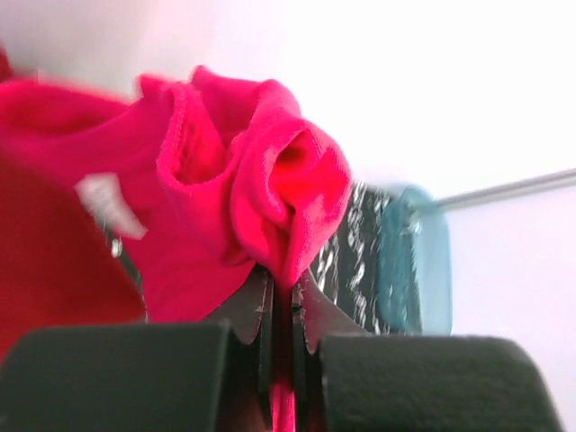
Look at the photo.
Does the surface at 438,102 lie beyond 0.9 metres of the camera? No.
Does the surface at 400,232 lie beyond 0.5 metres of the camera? Yes.
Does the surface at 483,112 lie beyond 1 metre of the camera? No.
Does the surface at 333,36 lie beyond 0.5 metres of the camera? No.
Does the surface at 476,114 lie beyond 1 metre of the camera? No.
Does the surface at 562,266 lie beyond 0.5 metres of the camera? Yes.
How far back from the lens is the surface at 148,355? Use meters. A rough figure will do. 0.04 metres.
